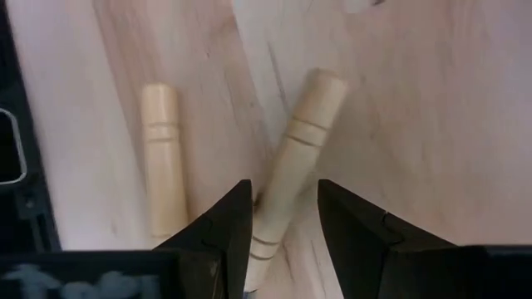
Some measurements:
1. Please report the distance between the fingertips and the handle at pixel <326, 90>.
around 4.4 centimetres
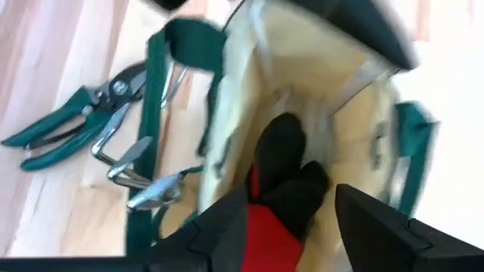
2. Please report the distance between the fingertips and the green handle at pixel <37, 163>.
around 28.1 centimetres
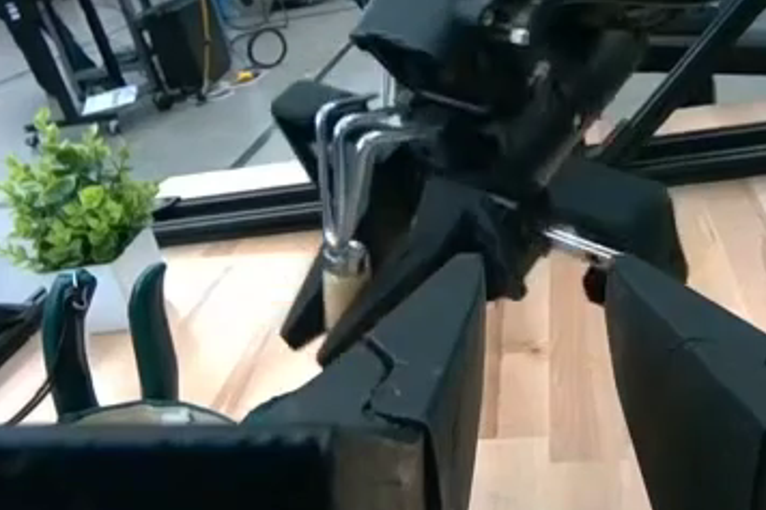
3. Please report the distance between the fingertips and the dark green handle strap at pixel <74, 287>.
around 20.8 centimetres
